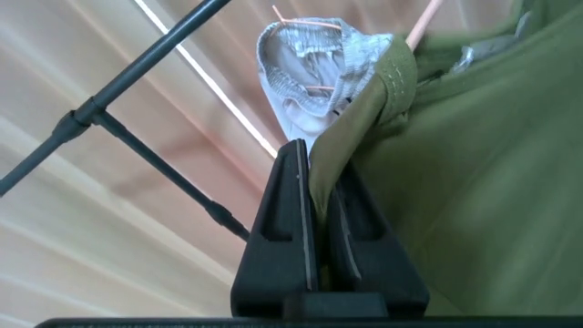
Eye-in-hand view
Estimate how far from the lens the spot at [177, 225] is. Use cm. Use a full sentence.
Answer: From the lens, the spot at [177, 225] is about 82.3 cm away.
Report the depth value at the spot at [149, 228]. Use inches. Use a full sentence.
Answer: The z-distance from the camera to the spot at [149, 228] is 31.8 in.
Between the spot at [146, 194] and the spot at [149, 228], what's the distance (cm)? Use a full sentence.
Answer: The spot at [146, 194] and the spot at [149, 228] sit about 12.3 cm from each other.
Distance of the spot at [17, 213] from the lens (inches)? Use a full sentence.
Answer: Relative to the camera, the spot at [17, 213] sits at a depth of 27.3 in.
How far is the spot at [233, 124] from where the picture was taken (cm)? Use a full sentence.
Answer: The distance from the camera to the spot at [233, 124] is 70.9 cm.
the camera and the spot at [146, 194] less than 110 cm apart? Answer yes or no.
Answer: Yes
